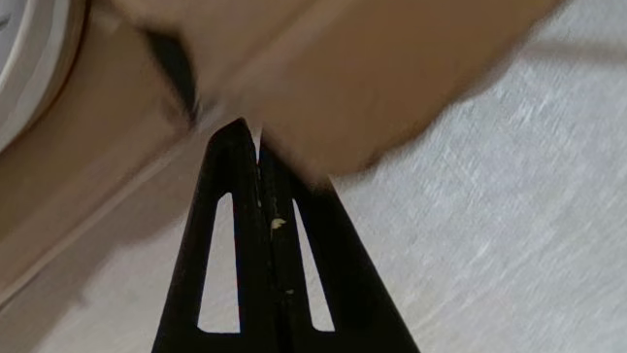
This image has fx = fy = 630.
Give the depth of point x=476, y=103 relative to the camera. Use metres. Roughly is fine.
The distance from the camera to point x=476, y=103 is 0.23 m.
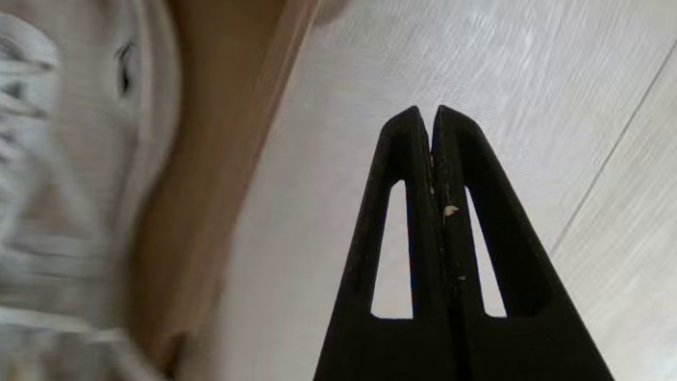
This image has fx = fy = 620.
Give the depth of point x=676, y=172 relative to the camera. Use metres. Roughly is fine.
The distance from the camera to point x=676, y=172 is 0.28 m.
